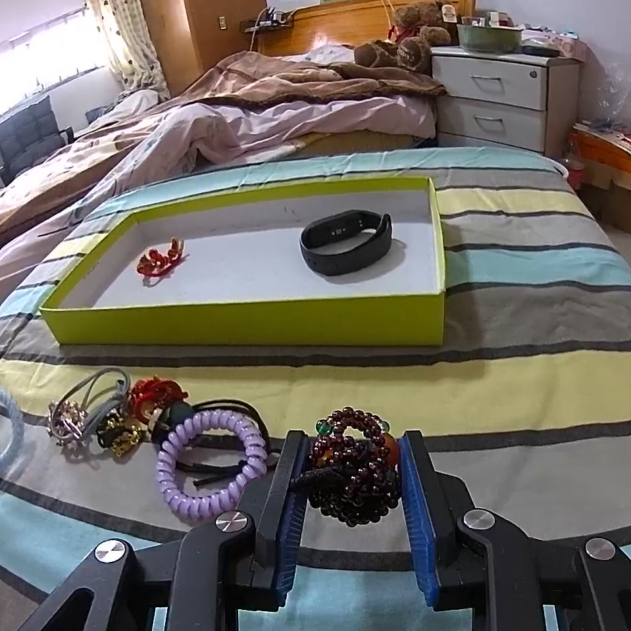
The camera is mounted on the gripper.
**Question:** Moving the center of a region of interest from the black wristband at (x=344, y=226) over to the white nightstand at (x=508, y=100), is the horizontal move to the right or left?
**Answer:** right

**Question:** Suppose one were moved onto the camera's line of sight to the other, both keeping their distances. Which of the black wristband at (x=344, y=226) or the white nightstand at (x=508, y=100) would do the blocking?
**Answer:** the black wristband

**Question:** Which of the white nightstand at (x=508, y=100) or the black wristband at (x=344, y=226) could a straight wire from the camera reach using the shorter length?
**Answer:** the black wristband

**Question:** To move the white nightstand at (x=508, y=100) onto the spot of the black wristband at (x=344, y=226) by the shortest path, which way does it go in the image, left or right?
**Answer:** left

